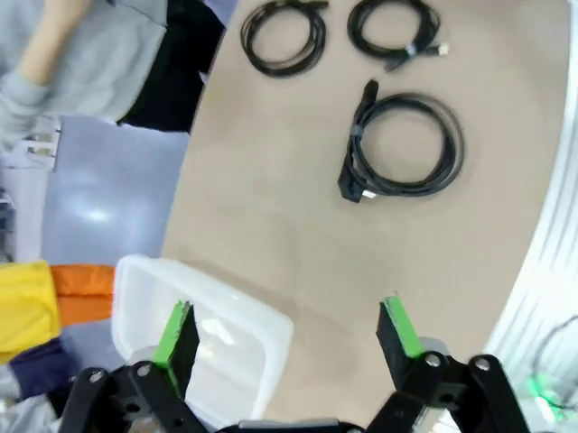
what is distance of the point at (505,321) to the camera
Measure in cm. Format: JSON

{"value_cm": 49.4}

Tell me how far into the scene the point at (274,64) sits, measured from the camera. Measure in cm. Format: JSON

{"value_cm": 50.9}

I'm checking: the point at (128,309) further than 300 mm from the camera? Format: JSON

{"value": true}

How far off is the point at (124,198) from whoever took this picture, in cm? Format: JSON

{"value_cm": 207.4}

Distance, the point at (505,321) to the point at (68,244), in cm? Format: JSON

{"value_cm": 310.3}

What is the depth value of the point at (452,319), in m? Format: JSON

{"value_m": 0.407}

